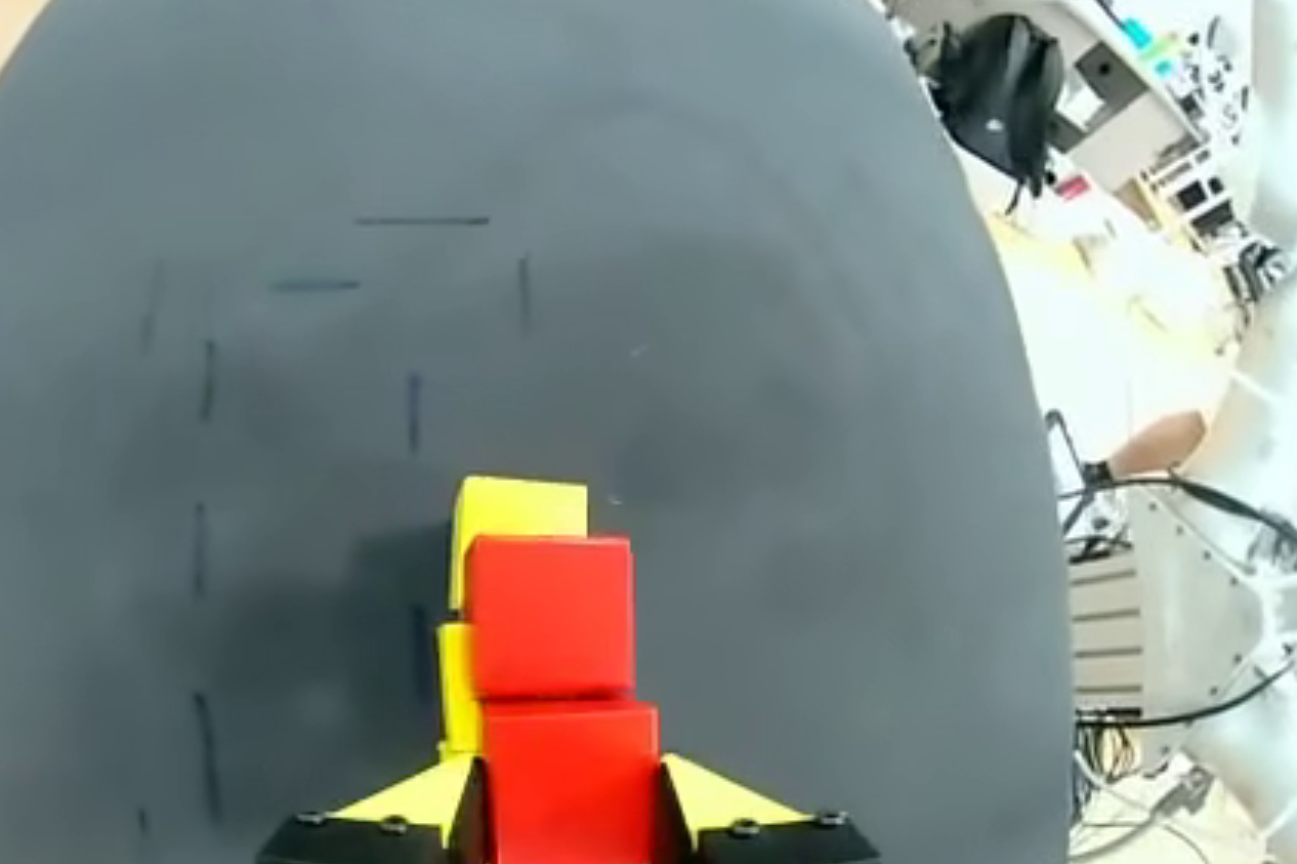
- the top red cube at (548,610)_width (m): 0.03
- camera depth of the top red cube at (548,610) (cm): 12
